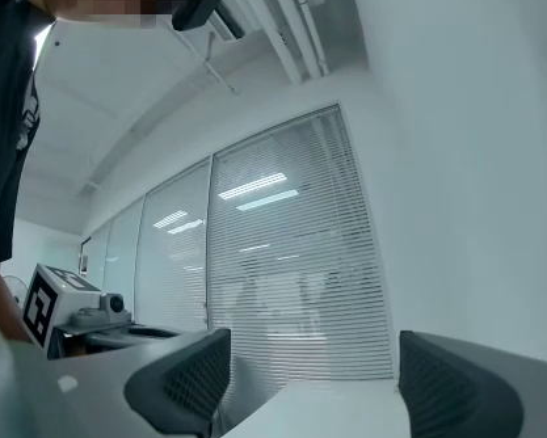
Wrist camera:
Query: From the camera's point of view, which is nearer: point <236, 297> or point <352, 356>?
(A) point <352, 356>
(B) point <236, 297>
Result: (A)
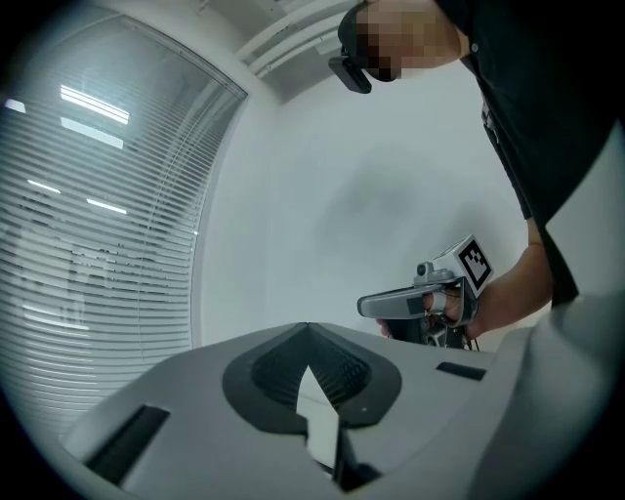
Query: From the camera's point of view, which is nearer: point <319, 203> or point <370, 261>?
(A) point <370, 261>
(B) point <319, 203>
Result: (A)
